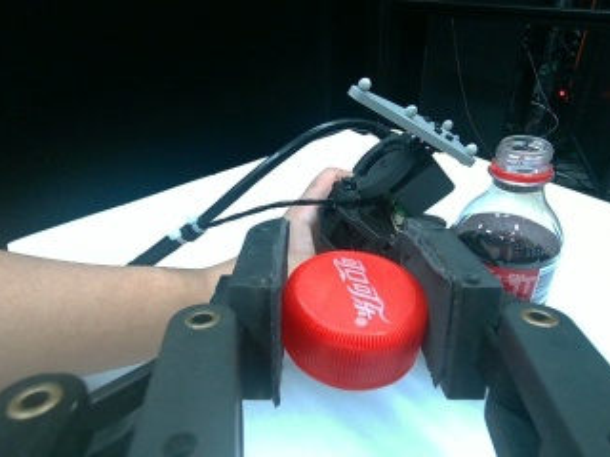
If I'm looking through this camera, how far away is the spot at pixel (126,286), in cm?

23.1 centimeters

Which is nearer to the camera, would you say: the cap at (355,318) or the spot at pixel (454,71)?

The cap at (355,318)

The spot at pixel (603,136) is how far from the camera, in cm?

149.6 centimeters

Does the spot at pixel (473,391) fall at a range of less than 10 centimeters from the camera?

Yes

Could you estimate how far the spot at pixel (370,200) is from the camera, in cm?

21.1 centimeters

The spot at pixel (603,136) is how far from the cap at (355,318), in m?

1.817 meters

